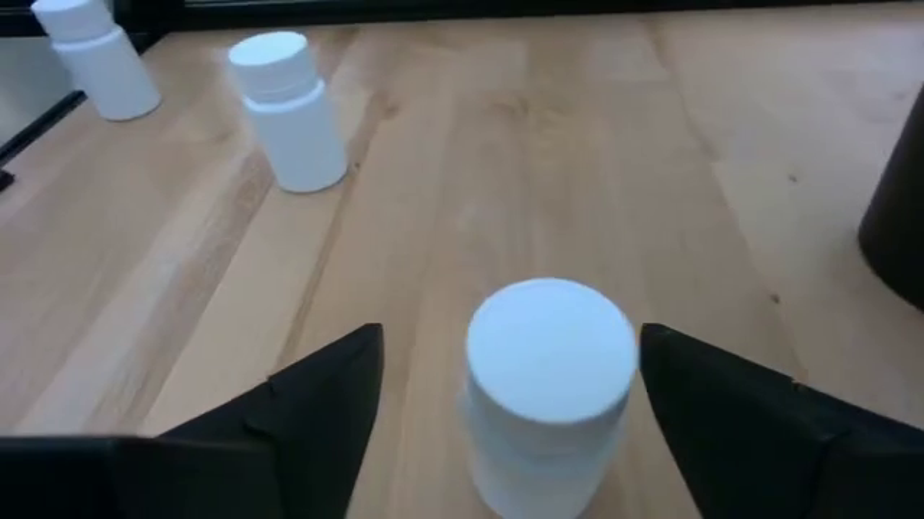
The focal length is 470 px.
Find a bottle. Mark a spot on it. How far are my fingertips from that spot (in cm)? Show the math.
Where the fingertips would meet: pixel (509, 341), depth ≈ 10.9 cm
Bottle: pixel (280, 84), depth ≈ 20.5 cm
Ahead = object depth - fingertip depth = 20.5 - 10.9 = 9.6 cm
Right of the fingertips ≈ -9.1 cm
Down from the fingertips ≈ -9.6 cm
Straight-line distance = sqrt(ahead^2 + right^2 + down^2) = sqrt(9.6^2 + (-9.1)^2 + (-9.6)^2) = 16.3 cm
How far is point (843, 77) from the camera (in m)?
0.285
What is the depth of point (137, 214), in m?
0.243
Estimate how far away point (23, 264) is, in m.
0.223
